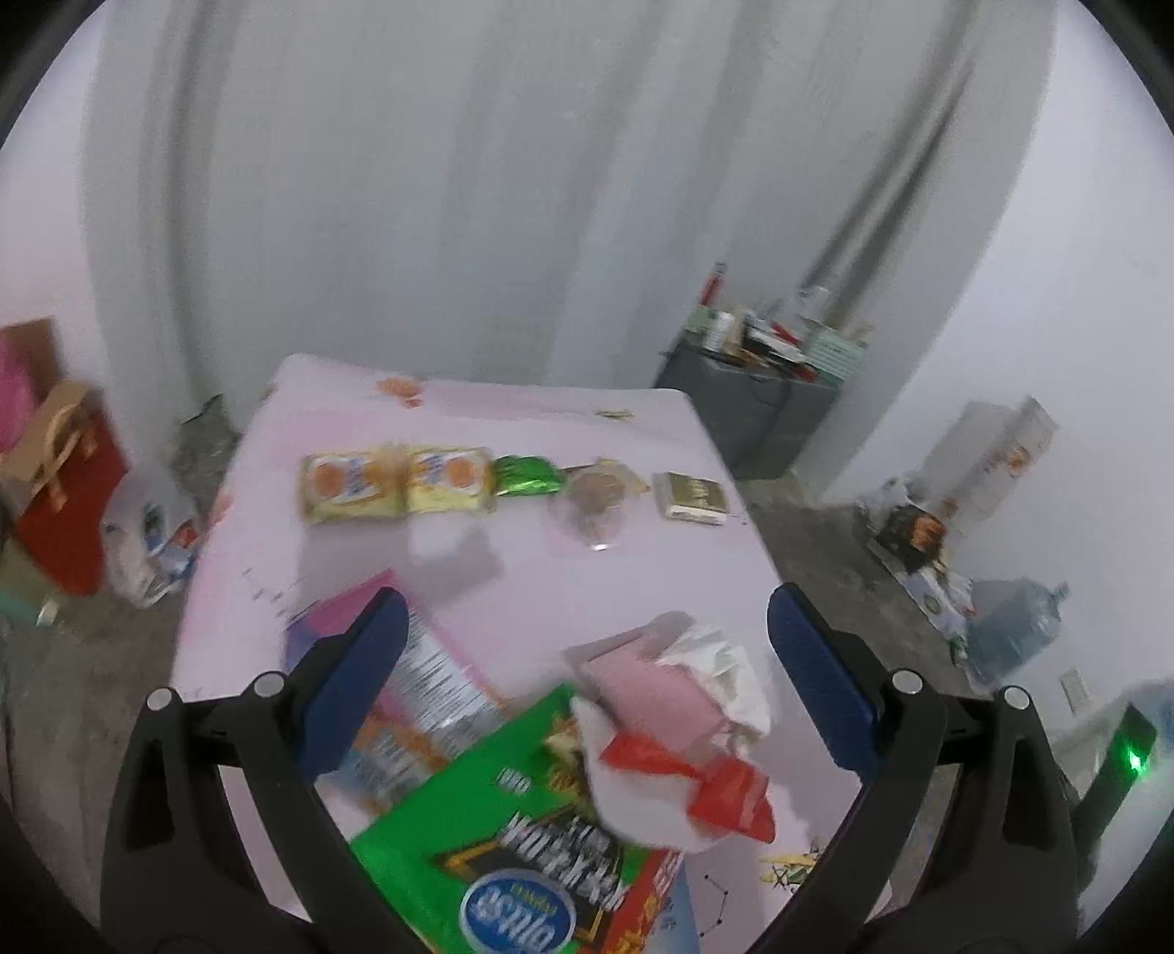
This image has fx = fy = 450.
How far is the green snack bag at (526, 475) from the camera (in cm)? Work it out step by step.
True span: about 7.5 cm
Endpoints: (493, 475), (563, 475)
Span in the image = 563 - 493 = 70 px
Depth = focal length * true span / span in the image = 450 * 7.5 / 70 = 48.2 cm
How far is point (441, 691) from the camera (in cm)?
29.9
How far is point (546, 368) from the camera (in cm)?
110.1
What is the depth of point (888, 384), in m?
1.189
